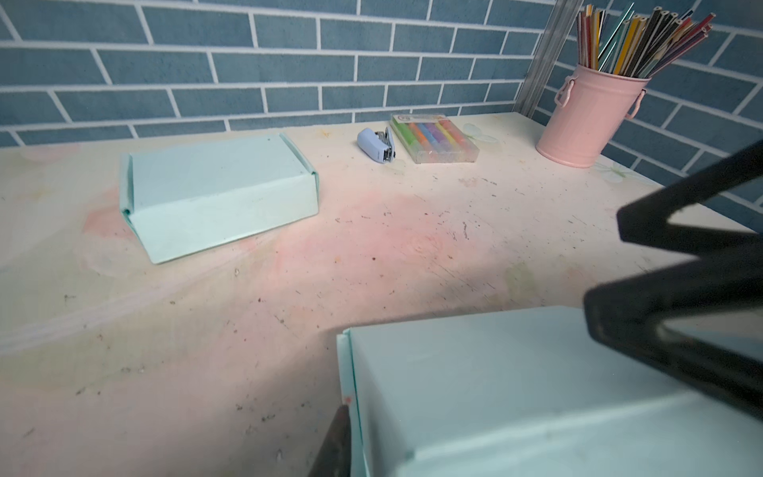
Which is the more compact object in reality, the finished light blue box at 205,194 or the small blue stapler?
the small blue stapler

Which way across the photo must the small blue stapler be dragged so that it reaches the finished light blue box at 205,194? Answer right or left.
left

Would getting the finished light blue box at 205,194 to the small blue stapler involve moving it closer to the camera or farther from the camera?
farther

